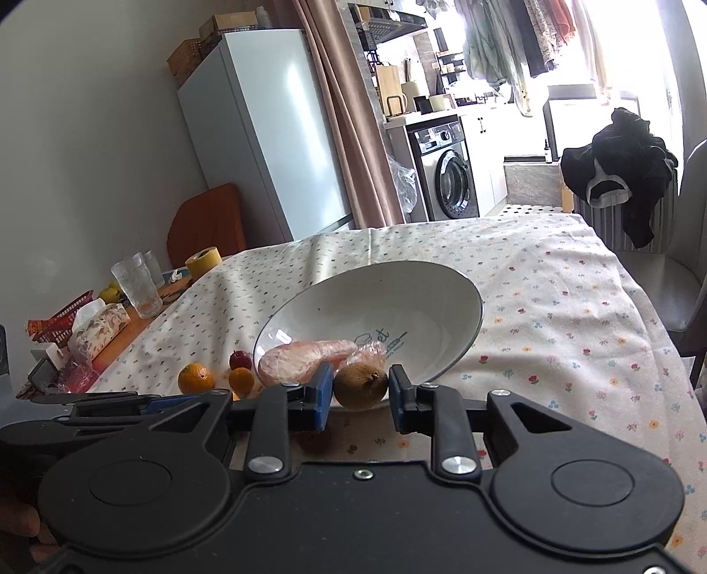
Q1. How far off is the brown fuzzy kiwi at (360,389) from the surface at (459,138)?
A1. Approx. 215.3 cm

Q2. What's the camera's distance to the brown fuzzy kiwi at (360,389)?
A2. Approx. 12.2 cm

Q3. Which of the surface at (614,100) and the surface at (459,138) is the camera farther from?
A3. The surface at (459,138)

Q4. the depth at the surface at (212,386)?
A4. Approx. 30.5 cm

Q5. How far is the surface at (474,89) from me, looking through this camera?
A5. Approx. 224.1 cm

